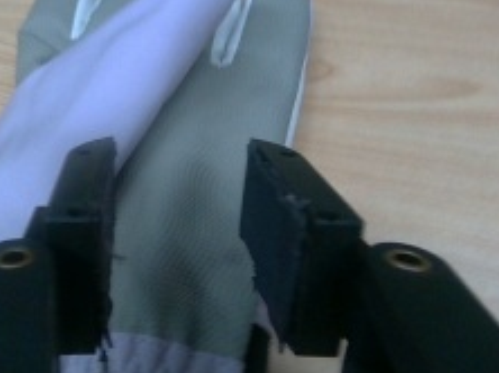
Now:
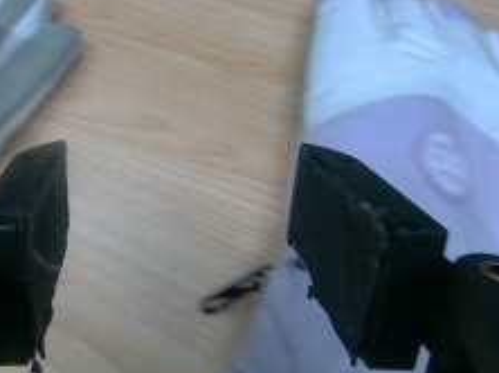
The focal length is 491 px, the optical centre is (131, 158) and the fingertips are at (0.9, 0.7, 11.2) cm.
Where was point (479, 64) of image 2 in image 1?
out of view
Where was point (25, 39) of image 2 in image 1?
[245, 9]
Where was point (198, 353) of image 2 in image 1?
out of view
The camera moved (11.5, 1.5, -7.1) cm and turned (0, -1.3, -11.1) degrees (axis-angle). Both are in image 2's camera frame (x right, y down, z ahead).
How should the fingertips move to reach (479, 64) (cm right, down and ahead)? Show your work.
In image 1: out of view, so can't triangulate
Depth by eye ≈ 22.0 cm
Right of the camera ≈ 15.8 cm
Down from the camera ≈ -4.3 cm
From the fingertips = (right, down, depth) - fingertips = (15.8, -4.3, 22.0) - (0.9, 0.7, 11.2) = (14.9, -5.0, 10.8) cm
Between the fingers? no
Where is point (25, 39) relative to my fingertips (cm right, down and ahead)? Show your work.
In image 1: (245, 9)
Lens distortion: small
With the camera's turn undone = (245, 9) rotated by (0, 1.3, 11.1) degrees = (284, 34)
Shift in x = 284 - 25 = 259 px
Pixels from centre = 284 - 131 = 153 px
Depth = (focal length * move right - pixels from centre * move ahead) / shift = (491 * 11.5 - 153 * (-7.1)) / 259 = (5646.5 - (-1086.3)) / 259 = 6732.8 / 259 = 26.0 cm
Right of the camera = (x - centre x) * depth / focal length = (25 - 131) * 26.0 / 491 = -5.6 cm
Down from the camera = (y - centre y) * depth / focal length = (39 - 158) * 26.0 / 491 = -6.3 cm
From the fingertips = (right, down, depth) - fingertips = (-5.6, -6.3, 26.0) - (0.9, 0.7, 11.2) = (-6.5, -7.0, 14.8) cm
Between the fingers? no
